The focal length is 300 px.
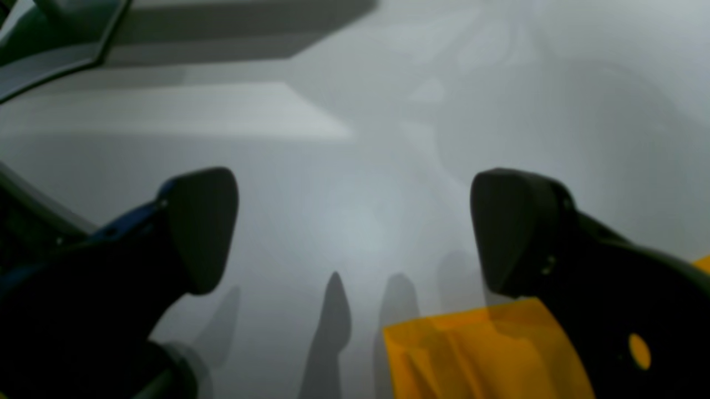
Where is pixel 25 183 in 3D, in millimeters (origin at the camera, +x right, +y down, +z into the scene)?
(-319, -19, 280)

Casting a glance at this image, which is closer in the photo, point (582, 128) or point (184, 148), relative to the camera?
point (582, 128)

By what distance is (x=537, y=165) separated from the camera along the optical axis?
0.193 meters

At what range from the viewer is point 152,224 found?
6.6 centimetres

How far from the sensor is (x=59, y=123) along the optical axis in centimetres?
30.4

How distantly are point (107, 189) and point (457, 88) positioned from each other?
309mm

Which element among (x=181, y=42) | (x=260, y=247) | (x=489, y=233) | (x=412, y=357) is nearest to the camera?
(x=489, y=233)

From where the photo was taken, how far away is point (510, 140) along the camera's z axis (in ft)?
0.669

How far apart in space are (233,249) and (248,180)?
5.6 centimetres

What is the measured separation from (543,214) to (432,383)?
0.442ft

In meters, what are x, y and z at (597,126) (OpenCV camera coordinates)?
(0.153, -0.049, 0.193)

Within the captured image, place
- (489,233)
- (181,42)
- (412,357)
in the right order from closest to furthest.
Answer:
(489,233), (412,357), (181,42)

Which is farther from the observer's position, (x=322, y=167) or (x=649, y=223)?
(x=322, y=167)

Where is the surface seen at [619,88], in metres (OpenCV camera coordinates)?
(0.173, -0.077, 0.199)

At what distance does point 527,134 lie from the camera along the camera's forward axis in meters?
0.203

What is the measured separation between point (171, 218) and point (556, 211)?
3.27 inches

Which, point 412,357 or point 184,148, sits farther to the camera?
point 184,148

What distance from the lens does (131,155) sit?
0.275 m

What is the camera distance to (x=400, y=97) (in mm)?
240

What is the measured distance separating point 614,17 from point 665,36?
3.7cm

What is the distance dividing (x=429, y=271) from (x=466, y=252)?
0.084 ft

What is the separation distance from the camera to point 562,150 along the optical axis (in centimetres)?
19.3

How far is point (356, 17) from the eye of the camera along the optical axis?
288 millimetres
